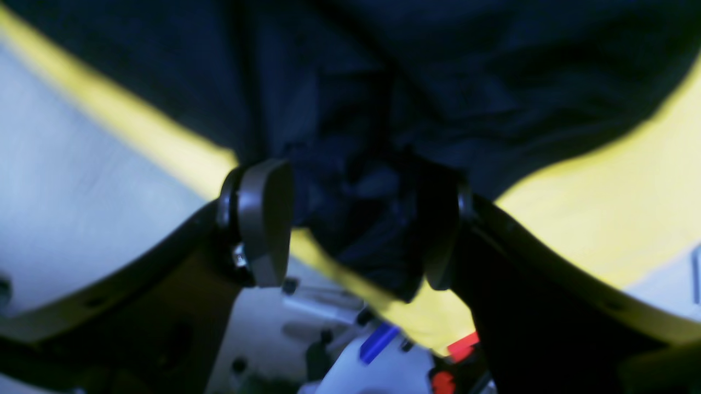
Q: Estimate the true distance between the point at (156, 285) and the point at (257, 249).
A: approximately 30 millimeters
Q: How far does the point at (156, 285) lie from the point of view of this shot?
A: approximately 58 millimeters
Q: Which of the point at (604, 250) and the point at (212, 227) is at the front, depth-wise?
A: the point at (212, 227)
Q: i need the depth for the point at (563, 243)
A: approximately 219 millimeters
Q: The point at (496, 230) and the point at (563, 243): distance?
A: approximately 189 millimeters
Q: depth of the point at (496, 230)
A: approximately 75 millimeters
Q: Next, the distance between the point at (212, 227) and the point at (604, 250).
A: approximately 271 millimeters
